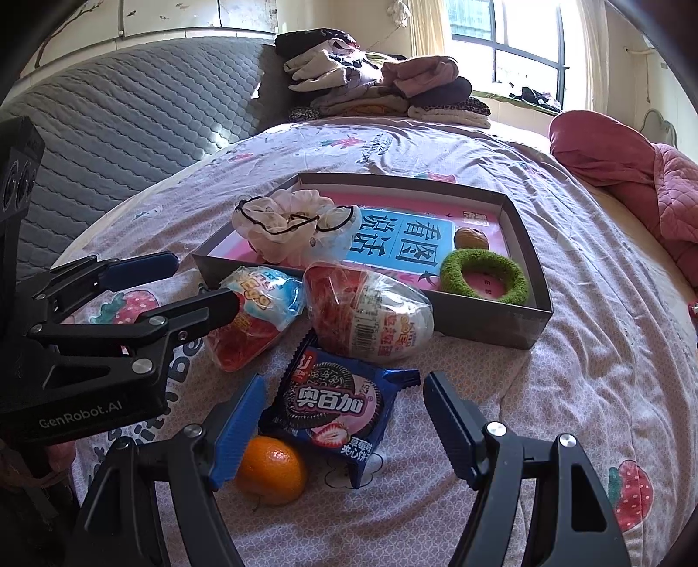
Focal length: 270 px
Measured from the camera, the spot at pixel x=138, y=246 is 312 millimetres away.
The actual distance between the cookie pack @ x=336, y=401 and the spot at pixel x=487, y=362 is close to 104 millimetres.
Depth comparison of the cookie pack @ x=336, y=401 and the spot at pixel x=328, y=97: the farther is the spot at pixel x=328, y=97.
The spot at pixel x=473, y=376 is at a depth of 150 millimetres.
The camera's distance to the spot at pixel x=532, y=304 comes out to 171 millimetres.
Judging by eye, the spot at pixel x=487, y=362 is 156 millimetres from the camera.
Of the spot at pixel x=521, y=351 and the spot at pixel x=273, y=114, the one farther from the camera is the spot at pixel x=273, y=114.
